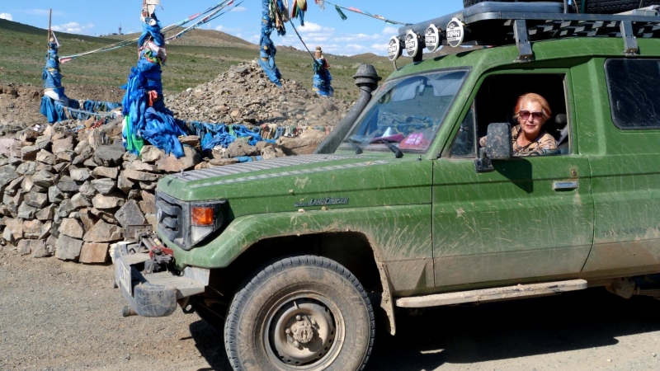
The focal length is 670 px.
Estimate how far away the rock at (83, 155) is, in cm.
877.3
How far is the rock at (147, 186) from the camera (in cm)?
833.6
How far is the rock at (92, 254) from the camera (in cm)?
814.1
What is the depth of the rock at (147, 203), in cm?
835.2
